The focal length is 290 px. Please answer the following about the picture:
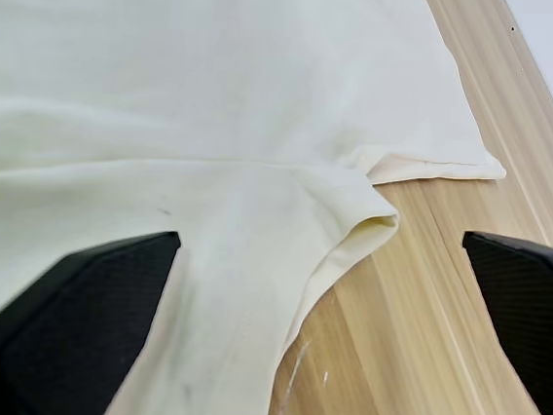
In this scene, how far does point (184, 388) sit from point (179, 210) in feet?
0.198

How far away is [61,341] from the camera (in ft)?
0.171

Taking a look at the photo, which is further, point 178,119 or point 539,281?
point 178,119

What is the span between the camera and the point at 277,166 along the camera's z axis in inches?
5.57

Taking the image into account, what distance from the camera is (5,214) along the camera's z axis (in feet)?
0.308

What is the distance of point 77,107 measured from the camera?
0.114 metres

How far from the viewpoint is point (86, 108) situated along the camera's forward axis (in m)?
0.115

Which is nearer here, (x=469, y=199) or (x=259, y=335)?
(x=259, y=335)

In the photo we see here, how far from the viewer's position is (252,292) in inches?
4.34

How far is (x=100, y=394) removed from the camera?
63 millimetres

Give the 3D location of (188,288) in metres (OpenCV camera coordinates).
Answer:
(-0.030, 0.028, 0.104)

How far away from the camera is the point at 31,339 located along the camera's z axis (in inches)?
1.82

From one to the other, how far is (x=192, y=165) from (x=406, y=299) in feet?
0.435

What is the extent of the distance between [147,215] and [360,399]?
117mm

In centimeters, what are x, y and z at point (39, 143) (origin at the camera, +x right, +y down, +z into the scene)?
(-7.9, -2.1, 10.4)

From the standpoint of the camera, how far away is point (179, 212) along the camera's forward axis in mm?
115

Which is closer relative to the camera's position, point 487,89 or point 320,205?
point 320,205

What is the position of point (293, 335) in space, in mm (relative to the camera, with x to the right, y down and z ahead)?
(7, 50, 113)

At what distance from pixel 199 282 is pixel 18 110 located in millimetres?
82

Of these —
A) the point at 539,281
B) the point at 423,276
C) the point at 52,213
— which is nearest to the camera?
the point at 539,281

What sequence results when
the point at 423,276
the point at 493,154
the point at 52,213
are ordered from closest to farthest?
the point at 52,213, the point at 423,276, the point at 493,154

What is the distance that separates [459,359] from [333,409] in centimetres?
9.6

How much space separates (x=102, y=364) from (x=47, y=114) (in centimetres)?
8.9
